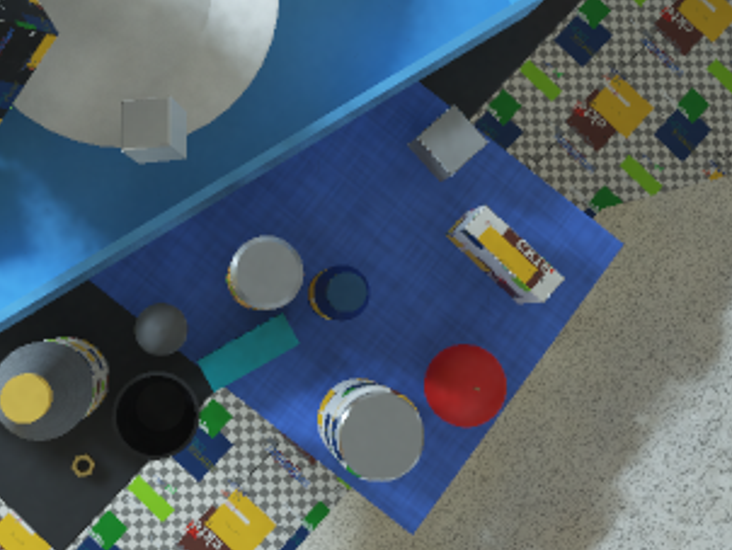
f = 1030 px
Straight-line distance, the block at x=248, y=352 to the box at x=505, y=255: 222 millimetres.
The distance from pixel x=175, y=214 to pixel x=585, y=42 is 1112 millimetres.
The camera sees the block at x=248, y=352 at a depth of 843 millimetres.
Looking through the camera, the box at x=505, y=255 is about 830 millimetres away.
